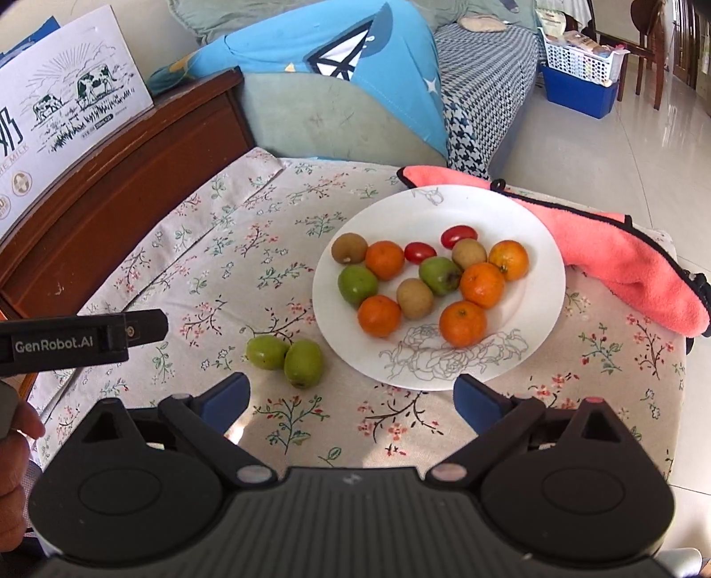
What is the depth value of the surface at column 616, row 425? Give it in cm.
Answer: Close to 6.1 cm.
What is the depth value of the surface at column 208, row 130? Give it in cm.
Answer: Close to 42.1 cm.
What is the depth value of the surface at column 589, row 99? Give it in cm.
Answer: Close to 104.9 cm.
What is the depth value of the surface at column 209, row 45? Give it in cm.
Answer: Close to 40.4 cm.
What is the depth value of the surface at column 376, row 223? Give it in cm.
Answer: Close to 31.1 cm.
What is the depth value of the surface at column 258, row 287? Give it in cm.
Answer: Close to 31.5 cm.
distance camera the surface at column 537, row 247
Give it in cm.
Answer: I'd say 23.8 cm.
